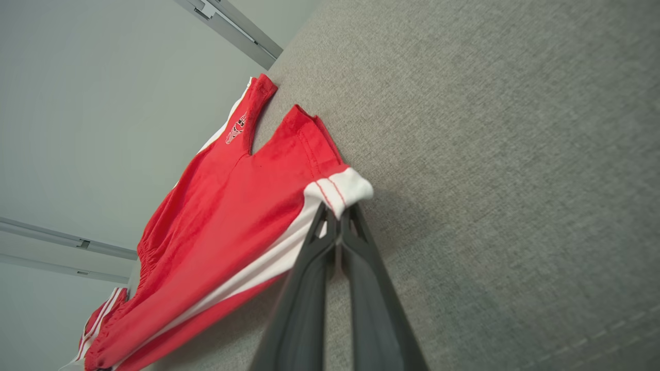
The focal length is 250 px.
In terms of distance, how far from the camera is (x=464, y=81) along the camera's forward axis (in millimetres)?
126

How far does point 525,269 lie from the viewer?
3.61 inches

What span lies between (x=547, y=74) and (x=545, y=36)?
0.020 m

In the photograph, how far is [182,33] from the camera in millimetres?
551

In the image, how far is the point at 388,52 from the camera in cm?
17.1

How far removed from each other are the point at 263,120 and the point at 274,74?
8.1 cm

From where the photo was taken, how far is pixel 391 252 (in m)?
0.125

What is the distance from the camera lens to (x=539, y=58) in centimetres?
10.7

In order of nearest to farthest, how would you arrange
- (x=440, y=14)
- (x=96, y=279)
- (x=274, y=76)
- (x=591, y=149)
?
(x=591, y=149) → (x=440, y=14) → (x=274, y=76) → (x=96, y=279)

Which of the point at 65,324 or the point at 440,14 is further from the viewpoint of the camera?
the point at 65,324

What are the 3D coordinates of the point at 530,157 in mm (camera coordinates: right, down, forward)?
(79, -10, 99)

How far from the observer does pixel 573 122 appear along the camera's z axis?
0.306ft

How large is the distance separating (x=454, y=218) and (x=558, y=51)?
0.082 meters

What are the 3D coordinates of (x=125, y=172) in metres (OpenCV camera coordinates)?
(-0.584, -0.029, 0.716)

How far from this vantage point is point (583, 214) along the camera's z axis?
0.085 meters

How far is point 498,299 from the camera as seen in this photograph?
9.4 centimetres

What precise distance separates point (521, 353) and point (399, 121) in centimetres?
11.4

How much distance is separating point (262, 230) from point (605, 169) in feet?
0.531

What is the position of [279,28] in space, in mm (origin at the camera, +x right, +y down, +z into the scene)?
(-119, -366, 598)

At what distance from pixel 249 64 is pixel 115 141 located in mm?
408

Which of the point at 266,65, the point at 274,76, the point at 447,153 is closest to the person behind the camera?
the point at 447,153

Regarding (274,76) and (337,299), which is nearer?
(337,299)

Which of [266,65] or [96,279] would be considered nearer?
[266,65]
